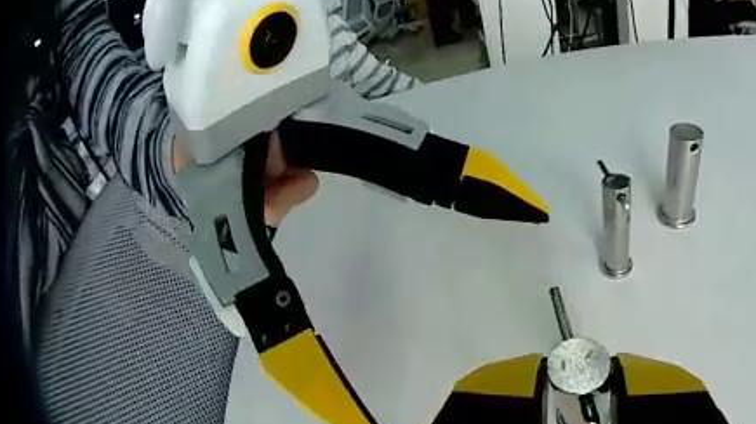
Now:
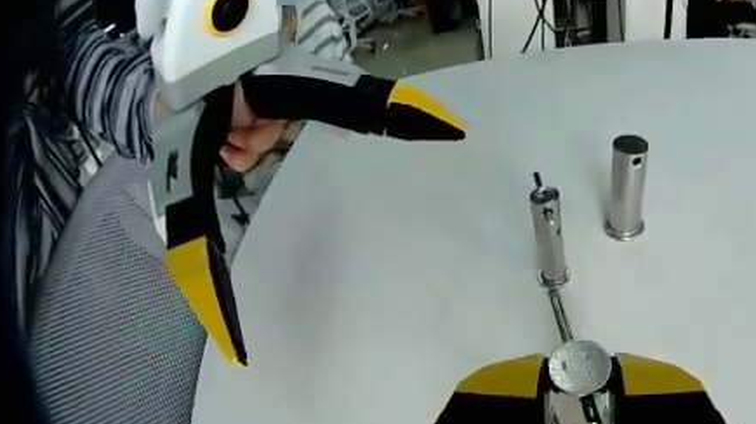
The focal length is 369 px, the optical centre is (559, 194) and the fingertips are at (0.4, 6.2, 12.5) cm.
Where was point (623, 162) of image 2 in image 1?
[679, 149]
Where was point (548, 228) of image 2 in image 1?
[620, 214]
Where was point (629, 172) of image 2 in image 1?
[686, 159]
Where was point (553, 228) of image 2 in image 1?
[625, 214]
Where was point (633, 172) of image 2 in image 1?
[689, 159]
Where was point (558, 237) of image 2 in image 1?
[627, 224]
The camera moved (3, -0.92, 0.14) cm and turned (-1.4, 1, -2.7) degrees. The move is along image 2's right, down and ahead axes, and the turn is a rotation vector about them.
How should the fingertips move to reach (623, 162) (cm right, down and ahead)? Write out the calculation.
In image 1: (679, 149)
Lens distortion: too large to triangulate
Depth ≈ 19.4 cm
Right of the camera = (x − centre x) × depth / focal length = (623 − 559) × 19.4 / 369 = 3.4 cm
Down from the camera = (y − centre y) × depth / focal length = (162 − 194) × 19.4 / 369 = -1.7 cm
Offset = (right, down, depth) − fingertips = (3.4, -1.7, 19.4) − (0.4, 6.2, 12.5) = (3.0, -7.9, 6.9) cm
Between the fingers? no
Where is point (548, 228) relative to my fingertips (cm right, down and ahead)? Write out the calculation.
In image 1: (620, 214)
Lens distortion: small
Corrected for the turn = (620, 214) rotated by (1.4, -1, 2.7) degrees = (613, 208)
Parallax in x = 613 − 548 = 65 px
Pixels from centre = 613 − 559 = 54 px
Depth = (focal length × move right − pixels from centre × move ahead) / parallax = (369 × 3 − 54 × 0.14) / 65 = (1107 − 7.56) / 65 = 1099.44 / 65 = 16.9 cm
Right of the camera = (x − centre x) × depth / focal length = (548 − 559) × 16.9 / 369 = -0.5 cm
Down from the camera = (y − centre y) × depth / focal length = (228 − 194) × 16.9 / 369 = 1.6 cm
Offset = (right, down, depth) − fingertips = (-0.5, 1.6, 16.9) − (0.4, 6.2, 12.5) = (-0.9, -4.6, 4.4) cm
Between the fingers? no
